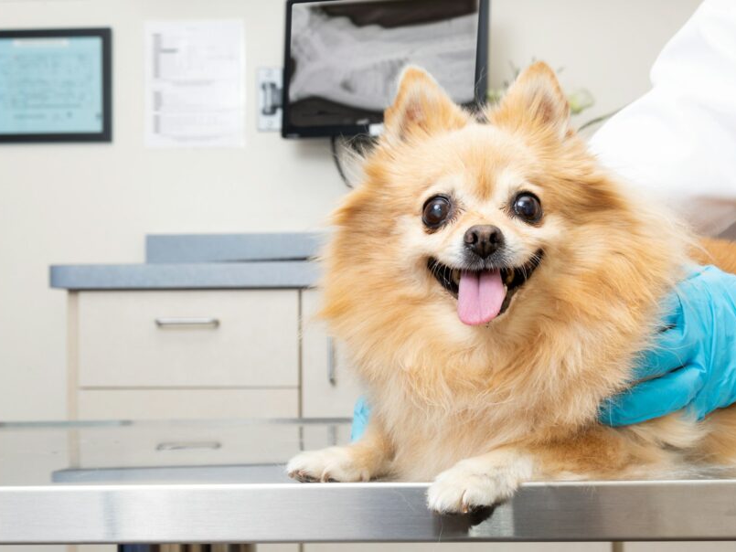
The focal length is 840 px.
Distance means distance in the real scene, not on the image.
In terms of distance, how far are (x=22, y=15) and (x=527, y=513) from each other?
3.13 meters

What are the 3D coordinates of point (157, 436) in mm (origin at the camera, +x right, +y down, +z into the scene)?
(-356, 271, 1416)

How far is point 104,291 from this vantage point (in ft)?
8.41

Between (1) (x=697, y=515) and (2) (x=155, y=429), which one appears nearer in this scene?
(1) (x=697, y=515)

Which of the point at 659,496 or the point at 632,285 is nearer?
the point at 659,496

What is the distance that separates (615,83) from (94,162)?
2.01 metres

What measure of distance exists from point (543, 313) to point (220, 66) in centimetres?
243

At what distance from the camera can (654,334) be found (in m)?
1.03

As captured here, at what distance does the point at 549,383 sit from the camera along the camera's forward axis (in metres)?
1.03

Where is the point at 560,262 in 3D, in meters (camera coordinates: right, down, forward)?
(0.25, -0.02, 1.08)

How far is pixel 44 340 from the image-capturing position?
3.21 metres

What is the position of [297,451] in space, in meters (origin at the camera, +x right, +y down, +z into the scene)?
(-0.10, 0.25, 1.20)

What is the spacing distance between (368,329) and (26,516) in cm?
50

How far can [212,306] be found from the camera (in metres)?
2.55

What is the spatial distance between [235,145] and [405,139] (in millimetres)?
2077

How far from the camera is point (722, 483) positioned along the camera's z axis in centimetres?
79

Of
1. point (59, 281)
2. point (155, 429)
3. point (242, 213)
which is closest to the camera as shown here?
point (155, 429)

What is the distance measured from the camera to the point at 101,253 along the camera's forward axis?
3.23m

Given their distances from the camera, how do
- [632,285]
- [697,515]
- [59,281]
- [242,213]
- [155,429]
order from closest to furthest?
[697,515] → [632,285] → [155,429] → [59,281] → [242,213]

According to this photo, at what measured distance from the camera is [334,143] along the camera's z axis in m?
3.15

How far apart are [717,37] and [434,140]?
0.65 meters

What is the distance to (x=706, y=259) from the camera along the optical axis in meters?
1.33

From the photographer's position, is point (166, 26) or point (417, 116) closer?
point (417, 116)
